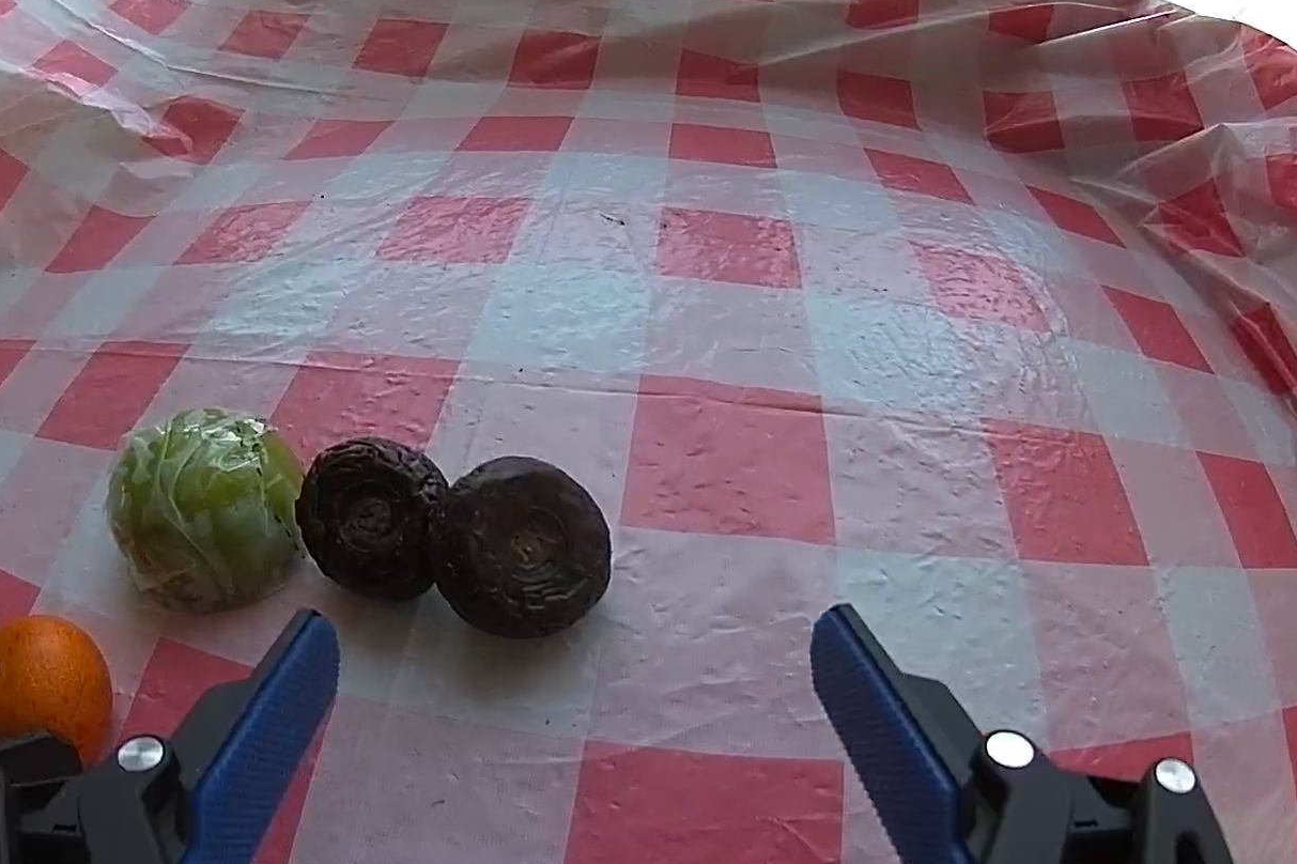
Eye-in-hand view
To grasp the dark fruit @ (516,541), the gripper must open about 38 mm.
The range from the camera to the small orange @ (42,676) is 105 mm.
